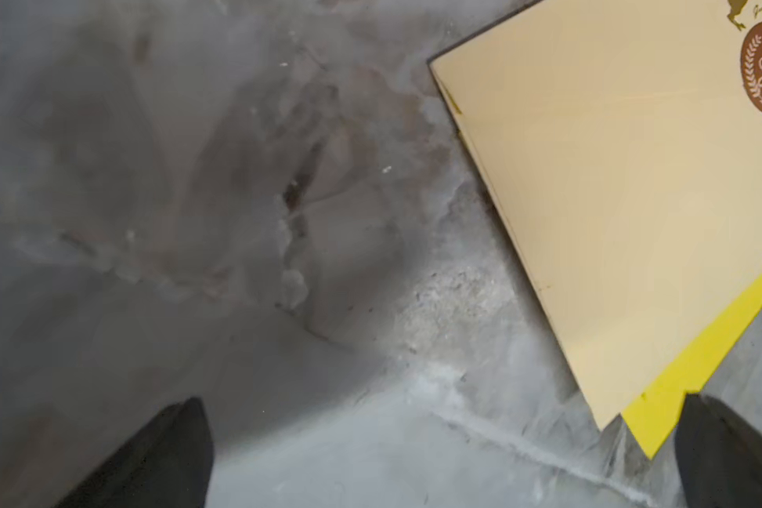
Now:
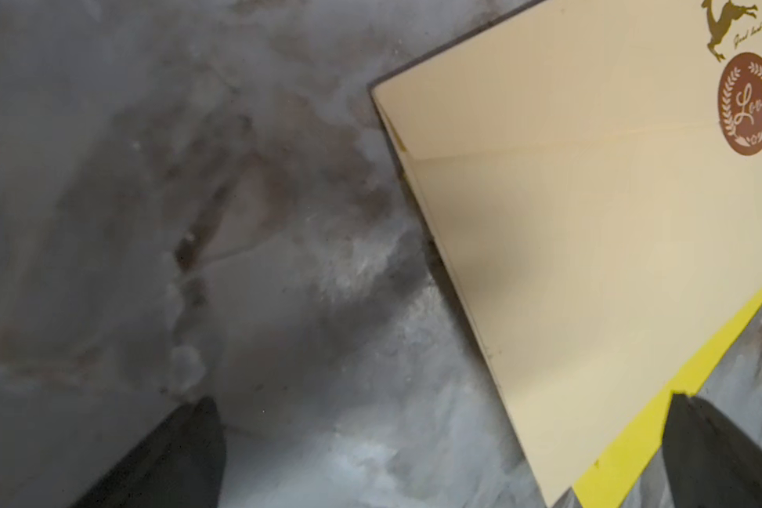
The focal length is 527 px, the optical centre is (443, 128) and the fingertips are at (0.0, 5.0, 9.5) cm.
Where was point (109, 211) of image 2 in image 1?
[236, 161]
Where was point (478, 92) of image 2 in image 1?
[519, 64]
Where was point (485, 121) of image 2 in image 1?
[527, 89]
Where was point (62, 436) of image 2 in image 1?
[206, 335]
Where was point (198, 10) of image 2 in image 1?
[295, 5]
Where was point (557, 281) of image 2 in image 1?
[598, 229]
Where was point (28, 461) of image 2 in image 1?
[183, 353]
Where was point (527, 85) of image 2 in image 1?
[562, 57]
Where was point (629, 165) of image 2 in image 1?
[659, 126]
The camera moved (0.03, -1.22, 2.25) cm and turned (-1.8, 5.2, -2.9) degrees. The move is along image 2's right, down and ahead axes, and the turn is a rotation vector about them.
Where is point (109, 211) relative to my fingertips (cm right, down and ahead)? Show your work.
Same point in image 1: (236, 161)
Lens distortion: small
Without the rotation = (236, 161) rotated by (1.8, -5.2, 2.9) degrees = (178, 133)
Disparity in y = 133 - 211 = -78 px
Pixels from centre = 133 - 128 = 5 px
Depth = (focal length * move down - pixels from centre * move ahead) / disparity = (527 * (-1.22) - 5 * 2.25) / (-78) = (-642.94 - 11.25) / (-78) = -654.19 / (-78) = 8.4 cm
Right of the camera = (x - centre x) * depth / focal length = (109 - 443) * 8.4 / 527 = -5.3 cm
Down from the camera = (y - centre y) * depth / focal length = (211 - 128) * 8.4 / 527 = 1.3 cm
From the fingertips = (right, down, depth) - fingertips = (-5.3, 1.3, 8.4) - (0.0, 5.0, 9.5) = (-5.3, -3.7, -1.1) cm
Between the fingers? no
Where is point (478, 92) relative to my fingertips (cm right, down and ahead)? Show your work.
Same point in image 1: (519, 64)
Lens distortion: small
Without the rotation = (519, 64) rotated by (1.8, -5.2, 2.9) degrees = (474, 51)
Disparity in y = 51 - 92 = -41 px
Pixels from centre = 51 - 128 = -77 px
Depth = (focal length * move down - pixels from centre * move ahead) / disparity = (527 * (-1.22) - (-77) * 2.25) / (-41) = (-642.94 - (-173.25)) / (-41) = -469.69 / (-41) = 11.5 cm
Right of the camera = (x - centre x) * depth / focal length = (478 - 443) * 11.5 / 527 = 0.8 cm
Down from the camera = (y - centre y) * depth / focal length = (92 - 128) * 11.5 / 527 = -0.8 cm
From the fingertips = (right, down, depth) - fingertips = (0.8, -0.8, 11.5) - (0.0, 5.0, 9.5) = (0.8, -5.8, 2.0) cm
Between the fingers? no
